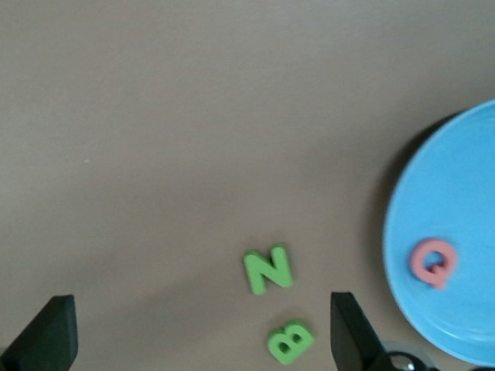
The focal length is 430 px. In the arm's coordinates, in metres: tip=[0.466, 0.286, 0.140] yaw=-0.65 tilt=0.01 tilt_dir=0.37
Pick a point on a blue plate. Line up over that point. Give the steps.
Blue plate: at (493, 187)
Spot straight below the gripper: (214, 204)
Gap right in the image ≈ 0.205 m
Gap up in the image ≈ 0.009 m
Image right, in the arm's axes = (cos(yaw), sin(yaw)) = (cos(-0.65), sin(-0.65)) = (0.796, -0.605)
Image up, in the arm's axes = (-sin(yaw), cos(yaw)) = (0.605, 0.796)
Move = gap right × image right + gap up × image up = 0.205 × (0.796, -0.605) + 0.009 × (0.605, 0.796) = (0.169, -0.117) m
Target = tip + move = (0.466, 0.286) + (0.169, -0.117) = (0.635, 0.169) m
Distance to move = √(0.169² + (-0.117)²) = 0.206 m
Lined up already (within 0.02 m)? 0.206 ≥ 0.02, so no
